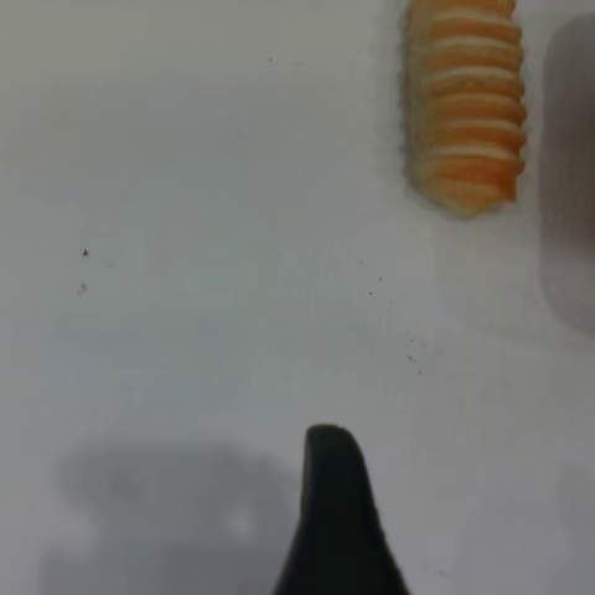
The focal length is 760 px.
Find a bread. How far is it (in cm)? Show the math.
Pixel: (464, 105)
Edge pixels: (403, 108), (524, 108)
Size in pixels = 524 - 403 = 121 px
Actual size ≈ 6.8 cm
Depth = focal length * actual size / size in pixels = 760 * 6.8 / 121 = 42.7 cm
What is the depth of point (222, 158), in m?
0.45
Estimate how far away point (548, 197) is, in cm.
44.9
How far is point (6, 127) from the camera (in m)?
0.46
